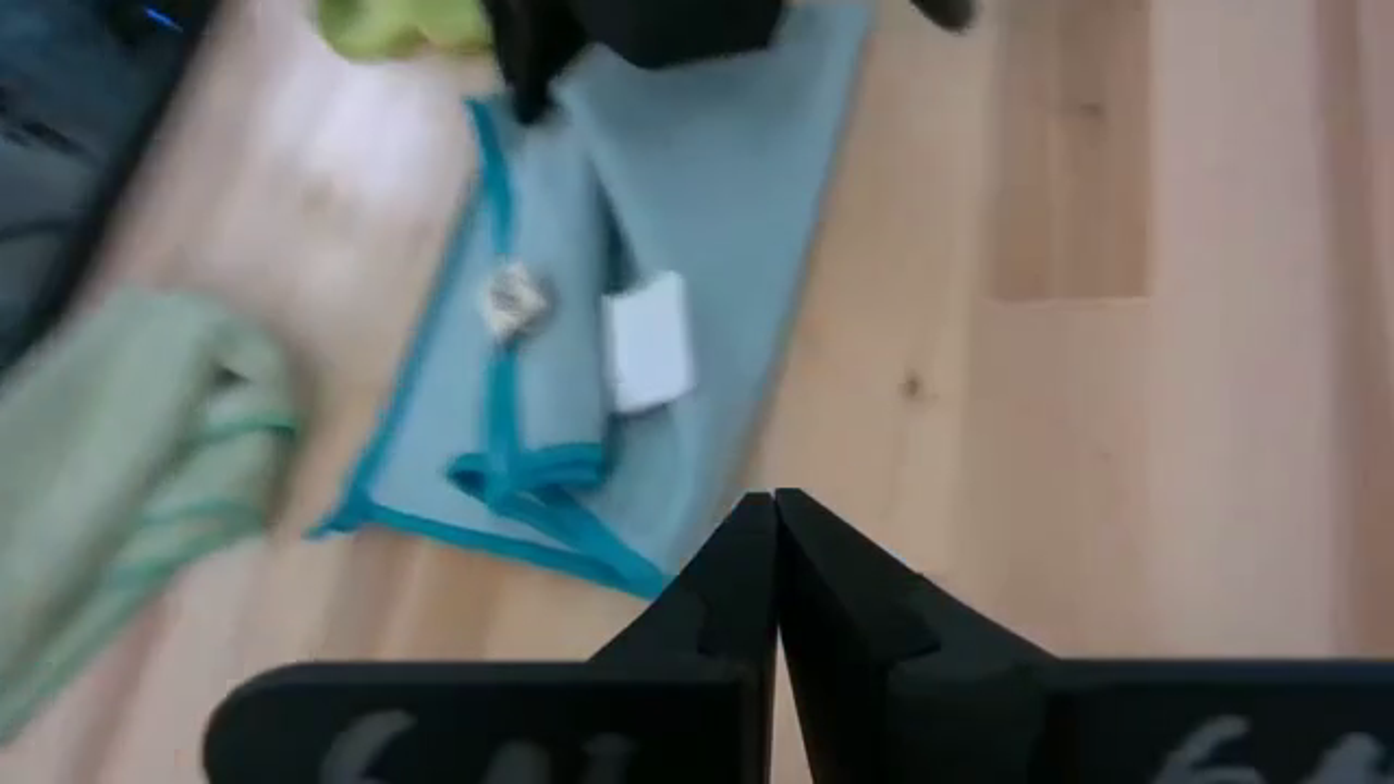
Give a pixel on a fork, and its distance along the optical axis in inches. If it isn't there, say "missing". missing
